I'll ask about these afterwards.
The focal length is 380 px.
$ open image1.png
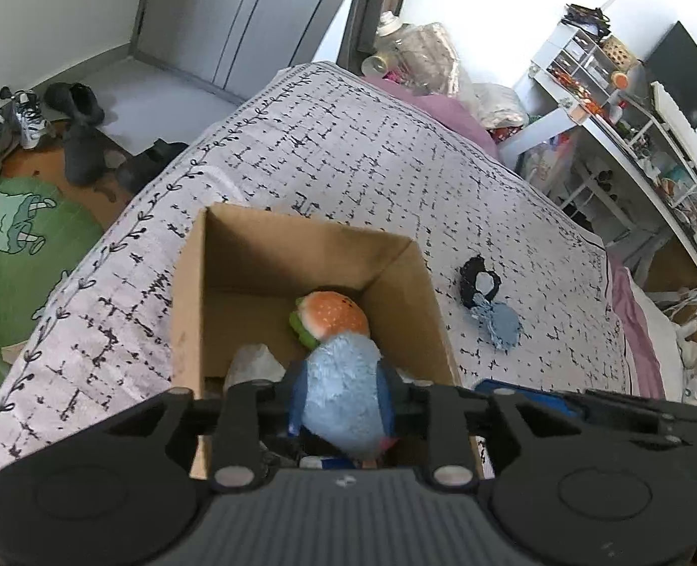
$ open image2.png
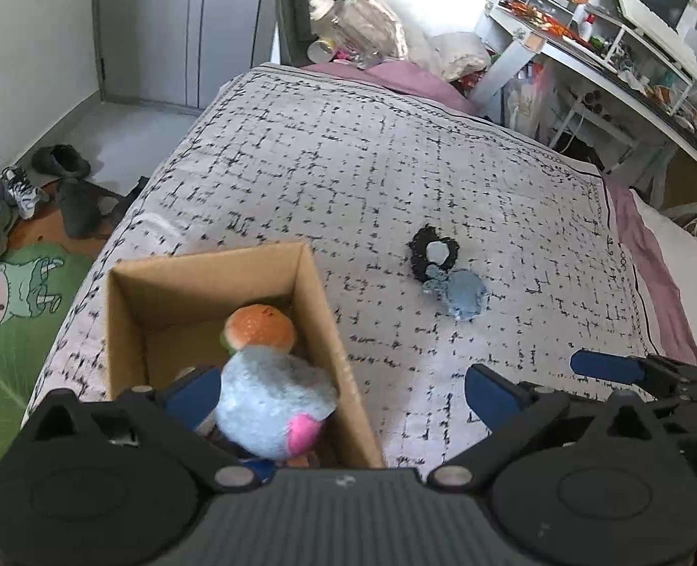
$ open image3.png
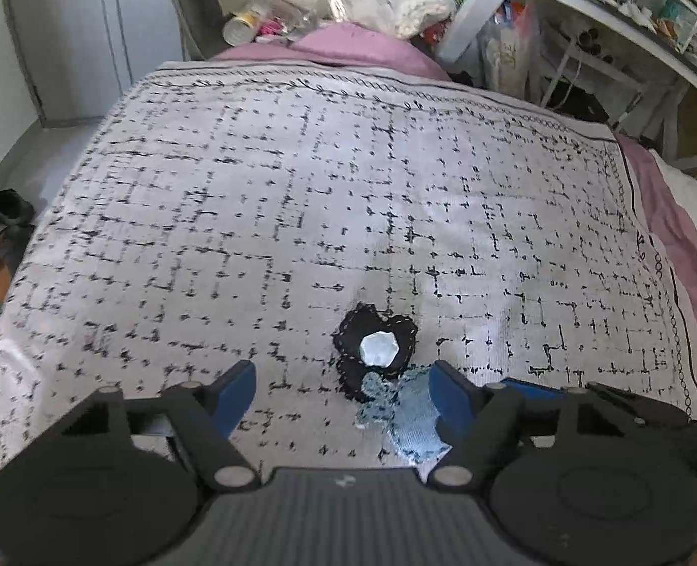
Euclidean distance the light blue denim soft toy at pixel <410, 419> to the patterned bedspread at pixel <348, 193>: 22.1 cm
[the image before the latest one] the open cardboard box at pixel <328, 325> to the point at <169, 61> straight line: 139.8 cm
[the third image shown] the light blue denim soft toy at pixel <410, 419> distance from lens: 23.2 cm
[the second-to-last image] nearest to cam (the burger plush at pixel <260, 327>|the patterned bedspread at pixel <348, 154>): the burger plush
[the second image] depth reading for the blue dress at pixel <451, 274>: 40.2 cm
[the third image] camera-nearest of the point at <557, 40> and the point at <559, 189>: the point at <559, 189>
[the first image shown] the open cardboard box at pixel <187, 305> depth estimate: 19.0 cm
